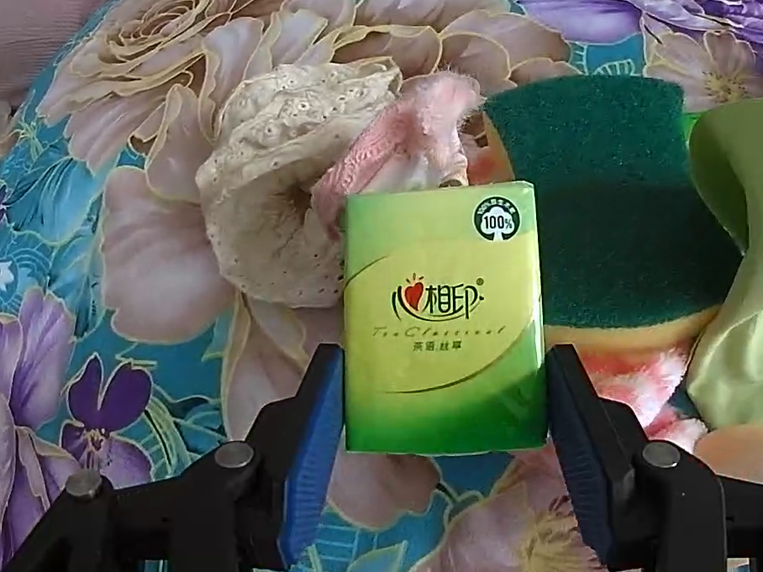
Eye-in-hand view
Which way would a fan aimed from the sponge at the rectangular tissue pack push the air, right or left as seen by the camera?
Left
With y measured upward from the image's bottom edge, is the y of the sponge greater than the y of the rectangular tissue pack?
Yes
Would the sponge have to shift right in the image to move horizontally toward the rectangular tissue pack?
No
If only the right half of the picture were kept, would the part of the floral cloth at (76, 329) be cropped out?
Yes
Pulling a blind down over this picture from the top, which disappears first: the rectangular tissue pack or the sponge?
The sponge
